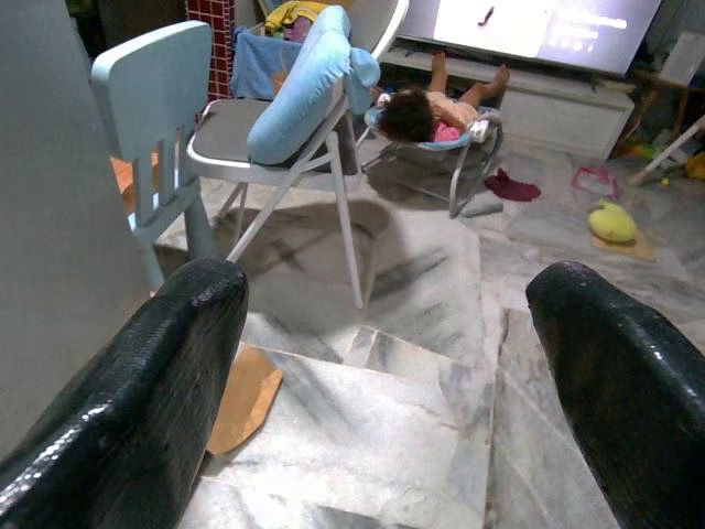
Camera-to-small pale blue chair @ (149, 89) range (millimetres)? Tell me briefly. Approximately 765 mm.
Estimate the distance that separates the small pale blue chair @ (149, 89) and point (297, 99). (in millimetres) Tell me briefly. It comes to 256 mm.
please estimate depth for point (315, 109)
(in millimetres) Tell me briefly. Roughly 792 mm.
What's the 3D distance point (315, 109) to point (599, 260) (millimetres)? Tell me briefly. Estimated: 1158 mm.
